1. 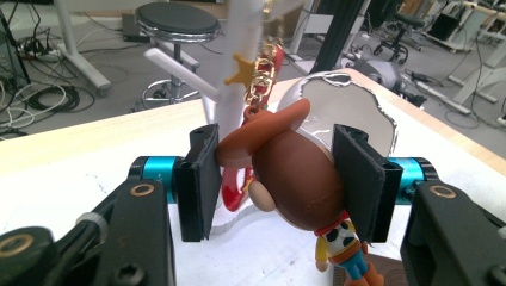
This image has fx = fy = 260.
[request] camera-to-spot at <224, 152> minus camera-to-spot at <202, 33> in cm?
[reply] -85.3
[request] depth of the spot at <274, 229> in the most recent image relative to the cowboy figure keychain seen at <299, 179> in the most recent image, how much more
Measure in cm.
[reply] 17.0
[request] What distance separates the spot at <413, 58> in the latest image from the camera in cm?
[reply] 298.5
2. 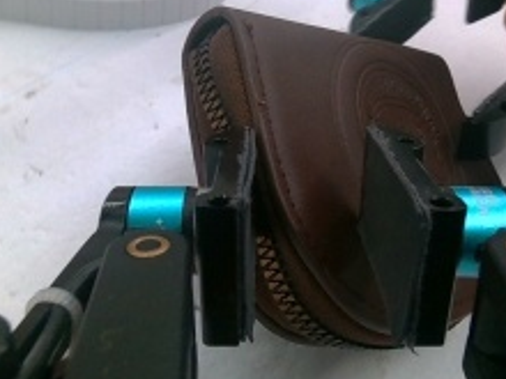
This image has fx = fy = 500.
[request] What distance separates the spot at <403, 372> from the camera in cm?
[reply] 14.2
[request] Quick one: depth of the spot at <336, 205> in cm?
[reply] 10.5
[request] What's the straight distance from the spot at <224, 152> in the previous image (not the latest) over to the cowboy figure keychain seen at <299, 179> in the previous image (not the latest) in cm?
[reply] 3.0
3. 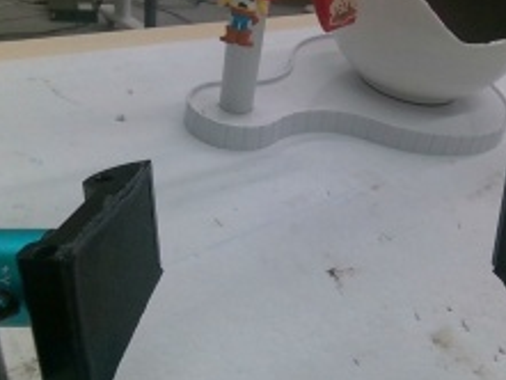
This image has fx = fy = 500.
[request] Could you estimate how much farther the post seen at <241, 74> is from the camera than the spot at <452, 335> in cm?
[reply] 8.3
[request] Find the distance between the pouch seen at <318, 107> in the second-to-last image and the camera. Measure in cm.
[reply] 11.6
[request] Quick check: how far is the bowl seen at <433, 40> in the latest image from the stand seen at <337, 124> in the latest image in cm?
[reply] 7.6
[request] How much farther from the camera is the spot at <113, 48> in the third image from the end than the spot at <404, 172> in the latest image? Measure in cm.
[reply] 144.3
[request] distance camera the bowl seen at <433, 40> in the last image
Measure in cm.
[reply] 28.4
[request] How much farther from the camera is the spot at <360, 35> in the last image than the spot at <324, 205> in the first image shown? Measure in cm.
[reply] 21.9
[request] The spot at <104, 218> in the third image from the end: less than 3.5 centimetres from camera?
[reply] nope
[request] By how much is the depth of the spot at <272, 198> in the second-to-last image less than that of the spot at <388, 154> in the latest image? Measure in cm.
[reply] 20.8
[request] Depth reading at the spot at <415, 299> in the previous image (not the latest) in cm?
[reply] 7.7
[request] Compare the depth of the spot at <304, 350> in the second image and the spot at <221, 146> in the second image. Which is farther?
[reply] spot at <304, 350> in the second image
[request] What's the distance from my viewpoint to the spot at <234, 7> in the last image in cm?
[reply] 22.9
